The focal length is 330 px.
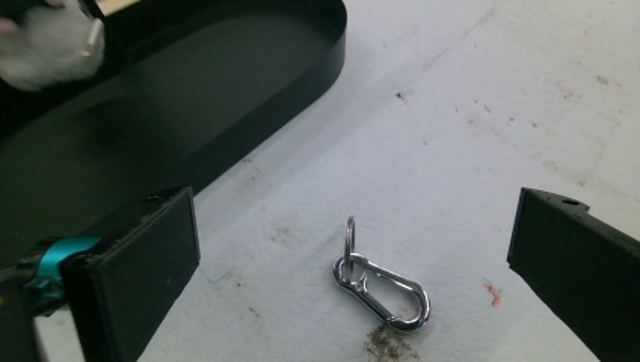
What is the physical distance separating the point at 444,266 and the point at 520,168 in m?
0.082

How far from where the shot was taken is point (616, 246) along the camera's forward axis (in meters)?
0.064

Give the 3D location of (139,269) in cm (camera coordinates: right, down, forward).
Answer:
(-3.5, 1.7, 6.4)

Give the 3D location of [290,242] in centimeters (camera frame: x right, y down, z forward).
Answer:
(-1.6, 3.2, 17.3)

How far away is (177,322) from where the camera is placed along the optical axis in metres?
0.153

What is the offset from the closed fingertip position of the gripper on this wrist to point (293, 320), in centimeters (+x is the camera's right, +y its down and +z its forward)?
(-2.2, 5.8, 3.9)

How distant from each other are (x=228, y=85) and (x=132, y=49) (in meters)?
0.092

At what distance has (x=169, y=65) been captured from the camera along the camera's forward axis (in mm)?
251

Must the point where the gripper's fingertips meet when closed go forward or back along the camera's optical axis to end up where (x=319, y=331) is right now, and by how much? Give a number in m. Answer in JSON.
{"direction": "forward", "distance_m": 0.036}

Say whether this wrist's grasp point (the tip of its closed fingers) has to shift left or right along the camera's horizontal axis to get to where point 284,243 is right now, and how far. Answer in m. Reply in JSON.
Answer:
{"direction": "left", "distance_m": 0.028}

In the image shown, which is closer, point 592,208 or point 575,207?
point 575,207

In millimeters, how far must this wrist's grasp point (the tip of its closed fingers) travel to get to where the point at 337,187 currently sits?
77

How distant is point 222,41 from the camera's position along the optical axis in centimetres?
26.6

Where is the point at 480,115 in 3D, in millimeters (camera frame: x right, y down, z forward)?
(107, -44, 218)

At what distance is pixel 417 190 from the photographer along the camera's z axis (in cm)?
18.8

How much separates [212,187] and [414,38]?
0.197 m

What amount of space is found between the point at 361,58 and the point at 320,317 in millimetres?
191

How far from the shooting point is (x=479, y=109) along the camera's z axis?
22.1 centimetres

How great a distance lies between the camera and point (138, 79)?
0.800 ft

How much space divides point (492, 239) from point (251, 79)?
189 millimetres

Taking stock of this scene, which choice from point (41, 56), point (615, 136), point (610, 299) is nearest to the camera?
point (610, 299)

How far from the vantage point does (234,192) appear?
0.191 metres

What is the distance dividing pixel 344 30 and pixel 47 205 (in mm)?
213

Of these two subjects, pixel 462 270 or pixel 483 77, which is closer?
pixel 462 270

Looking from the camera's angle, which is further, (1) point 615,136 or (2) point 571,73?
(2) point 571,73

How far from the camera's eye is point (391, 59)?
251 mm

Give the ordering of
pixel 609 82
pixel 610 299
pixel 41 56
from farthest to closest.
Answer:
pixel 609 82
pixel 41 56
pixel 610 299
